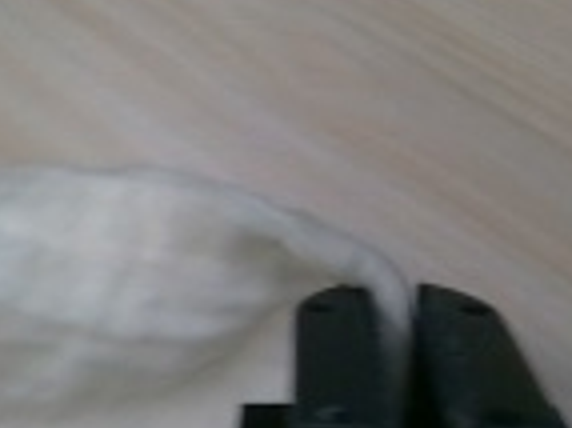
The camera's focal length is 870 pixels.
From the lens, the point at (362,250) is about 13.2 cm away.
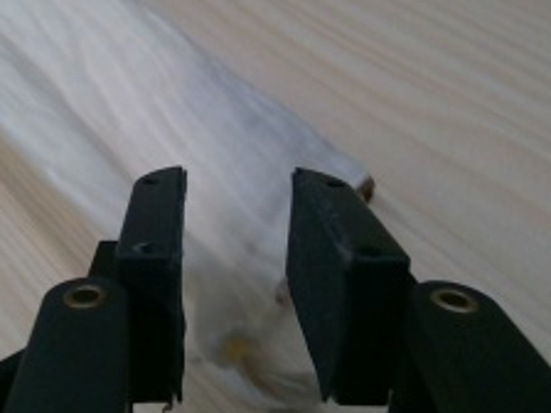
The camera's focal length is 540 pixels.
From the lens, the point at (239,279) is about 12.9 cm away.
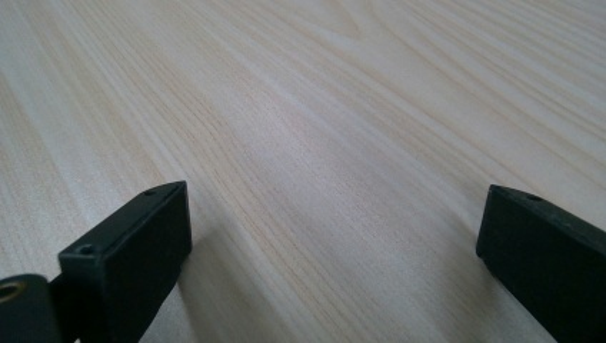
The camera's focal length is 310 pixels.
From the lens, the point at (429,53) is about 13.8 cm away.
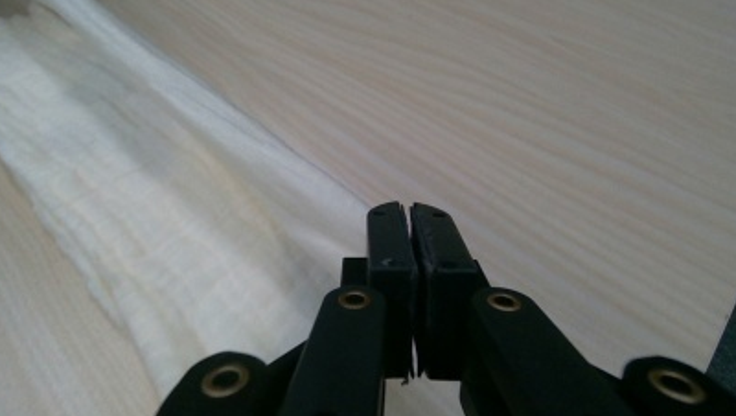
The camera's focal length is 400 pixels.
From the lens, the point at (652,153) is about 18.8 cm away.
